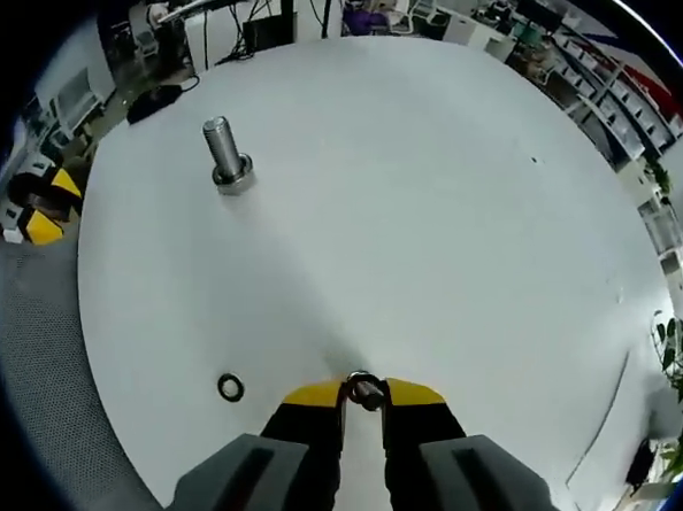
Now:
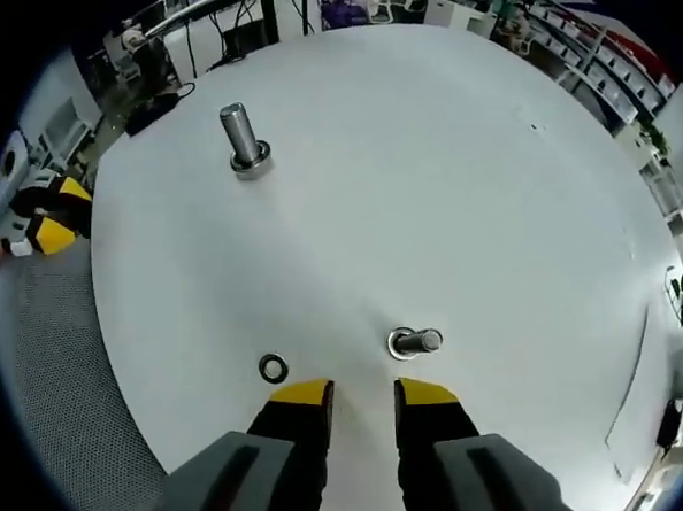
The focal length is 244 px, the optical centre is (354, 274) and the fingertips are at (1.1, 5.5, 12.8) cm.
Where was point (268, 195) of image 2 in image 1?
[249, 211]
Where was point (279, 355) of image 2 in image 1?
[236, 375]
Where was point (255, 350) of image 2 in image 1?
[218, 369]
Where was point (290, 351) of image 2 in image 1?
[250, 370]
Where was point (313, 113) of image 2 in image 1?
[305, 126]
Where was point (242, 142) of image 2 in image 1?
[223, 157]
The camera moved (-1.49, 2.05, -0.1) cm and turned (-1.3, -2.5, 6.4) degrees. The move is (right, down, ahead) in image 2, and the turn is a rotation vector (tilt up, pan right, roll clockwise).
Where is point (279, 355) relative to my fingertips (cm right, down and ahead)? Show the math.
In image 1: (236, 375)
Lens distortion: too large to triangulate
Depth by eye ≈ 14.2 cm
Right of the camera ≈ -4.7 cm
Down from the camera ≈ 5.1 cm
Offset = (right, down, depth) − fingertips = (-4.7, 5.1, 14.2) − (1.1, 5.5, 12.8) = (-5.8, -0.4, 1.4) cm
If I closed now, would that point be between the fingertips? no
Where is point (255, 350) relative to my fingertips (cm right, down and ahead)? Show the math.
In image 1: (218, 369)
Lens distortion: too large to triangulate
Depth by eye ≈ 14.3 cm
Right of the camera ≈ -6.4 cm
Down from the camera ≈ 5.0 cm
Offset = (right, down, depth) − fingertips = (-6.4, 5.0, 14.3) − (1.1, 5.5, 12.8) = (-7.5, -0.5, 1.5) cm
If I closed now, would that point be between the fingertips? no
